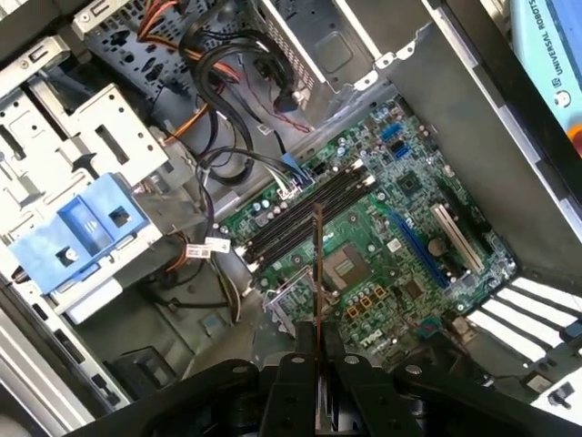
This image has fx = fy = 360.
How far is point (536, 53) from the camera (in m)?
0.361
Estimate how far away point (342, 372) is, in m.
0.107
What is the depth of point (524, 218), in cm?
32.7
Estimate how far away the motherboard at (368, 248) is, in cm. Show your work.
Actual size ~ 24.9 cm
Endpoints: (273, 318), (460, 181)
Size in the image = sqrt((460 - 273)**2 + (318 - 181)**2) = 232 px
Distance = focal length * actual size / size in the image = 360 * 24.9 / 232 = 38.6 cm
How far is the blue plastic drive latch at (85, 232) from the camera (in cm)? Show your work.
Actual size ~ 8.3 cm
Endpoints: (29, 275), (132, 198)
Size in the image = sqrt((132 - 29)**2 + (275 - 198)**2) = 129 px
Distance = focal length * actual size / size in the image = 360 * 8.3 / 129 = 23.2 cm
